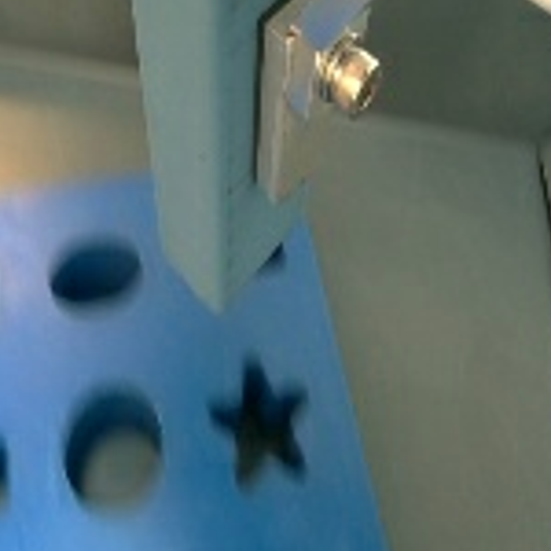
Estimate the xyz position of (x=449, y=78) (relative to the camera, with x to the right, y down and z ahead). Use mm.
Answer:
(114, -98, 385)

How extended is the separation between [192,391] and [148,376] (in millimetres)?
21

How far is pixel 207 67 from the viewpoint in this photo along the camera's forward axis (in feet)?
0.38

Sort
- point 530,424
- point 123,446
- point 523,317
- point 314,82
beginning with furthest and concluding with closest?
point 523,317
point 530,424
point 123,446
point 314,82

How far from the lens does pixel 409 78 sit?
386mm

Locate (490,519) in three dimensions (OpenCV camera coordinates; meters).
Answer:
(0.108, 0.093, 0.310)

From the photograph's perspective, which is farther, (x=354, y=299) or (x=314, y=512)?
(x=354, y=299)

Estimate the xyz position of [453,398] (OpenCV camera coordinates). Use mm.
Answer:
(98, 51, 333)

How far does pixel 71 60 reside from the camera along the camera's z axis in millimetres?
389

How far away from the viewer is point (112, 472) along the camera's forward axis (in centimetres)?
28.6

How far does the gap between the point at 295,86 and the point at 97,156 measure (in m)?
0.27

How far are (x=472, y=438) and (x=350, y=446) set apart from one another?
0.320ft

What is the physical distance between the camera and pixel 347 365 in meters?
0.33

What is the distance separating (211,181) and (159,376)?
0.14m

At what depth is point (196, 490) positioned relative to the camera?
0.24 metres

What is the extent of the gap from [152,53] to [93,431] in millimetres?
188

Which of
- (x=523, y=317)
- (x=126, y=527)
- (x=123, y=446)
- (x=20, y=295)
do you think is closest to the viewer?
(x=126, y=527)

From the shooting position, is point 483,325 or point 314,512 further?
point 483,325

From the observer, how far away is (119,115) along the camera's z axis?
0.38 m

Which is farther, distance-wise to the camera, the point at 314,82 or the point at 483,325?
the point at 483,325

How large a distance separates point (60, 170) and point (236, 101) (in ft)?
0.87

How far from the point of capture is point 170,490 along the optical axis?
0.24m

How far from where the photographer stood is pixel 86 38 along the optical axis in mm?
380
